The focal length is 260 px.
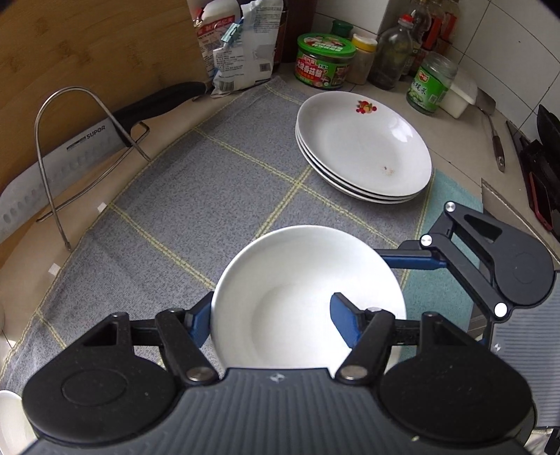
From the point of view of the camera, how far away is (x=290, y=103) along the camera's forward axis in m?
0.369

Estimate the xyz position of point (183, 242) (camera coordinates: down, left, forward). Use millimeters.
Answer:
(7, 93, 249)

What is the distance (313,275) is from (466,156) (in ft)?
1.472

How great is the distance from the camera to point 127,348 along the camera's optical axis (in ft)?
0.224

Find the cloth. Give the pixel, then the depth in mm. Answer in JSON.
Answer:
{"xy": [195, 195], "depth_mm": 275}

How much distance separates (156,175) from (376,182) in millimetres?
261

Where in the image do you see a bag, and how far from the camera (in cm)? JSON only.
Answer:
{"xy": [241, 45], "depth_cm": 30.8}

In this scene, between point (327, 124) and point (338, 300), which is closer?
point (338, 300)

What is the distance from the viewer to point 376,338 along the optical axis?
7.7 cm

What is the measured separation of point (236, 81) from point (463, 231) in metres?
0.368

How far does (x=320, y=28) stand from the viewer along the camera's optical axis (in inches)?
16.41

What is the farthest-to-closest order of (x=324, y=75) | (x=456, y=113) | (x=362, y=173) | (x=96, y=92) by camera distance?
(x=456, y=113) > (x=324, y=75) > (x=362, y=173) > (x=96, y=92)

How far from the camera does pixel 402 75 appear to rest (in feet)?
1.666

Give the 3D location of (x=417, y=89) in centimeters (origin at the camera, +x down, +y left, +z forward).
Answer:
(-28.5, -27.5, 39.7)

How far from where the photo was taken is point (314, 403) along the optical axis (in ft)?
0.165

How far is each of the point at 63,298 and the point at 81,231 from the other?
0.079 meters

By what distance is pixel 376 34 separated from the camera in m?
0.371

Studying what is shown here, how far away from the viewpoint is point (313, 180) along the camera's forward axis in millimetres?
303

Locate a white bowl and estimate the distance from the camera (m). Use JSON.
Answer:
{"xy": [300, 291], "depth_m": 0.165}

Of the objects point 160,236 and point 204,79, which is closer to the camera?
point 160,236

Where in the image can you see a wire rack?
(69, 150)
